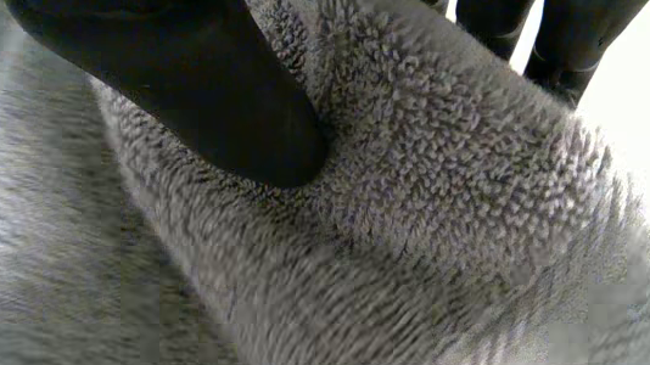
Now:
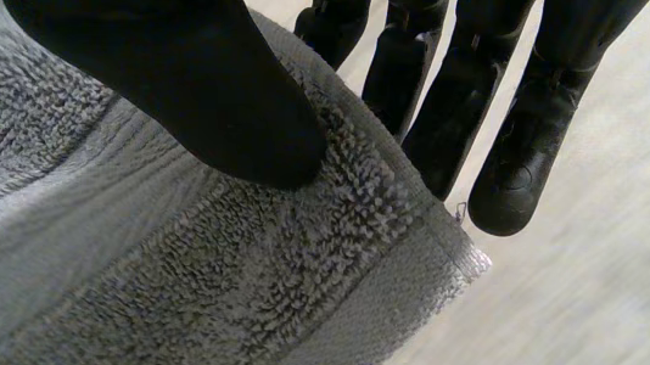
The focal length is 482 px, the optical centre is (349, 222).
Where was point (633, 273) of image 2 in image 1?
out of view
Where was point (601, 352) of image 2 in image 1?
out of view
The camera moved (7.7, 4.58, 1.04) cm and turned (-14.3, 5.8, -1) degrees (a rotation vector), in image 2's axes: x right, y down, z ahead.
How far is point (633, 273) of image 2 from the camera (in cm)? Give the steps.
Match in image 1: out of view, so can't triangulate
Depth ≈ 54.8 cm
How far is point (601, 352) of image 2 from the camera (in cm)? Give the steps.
Match in image 1: out of view, so can't triangulate
Depth ≈ 53.1 cm
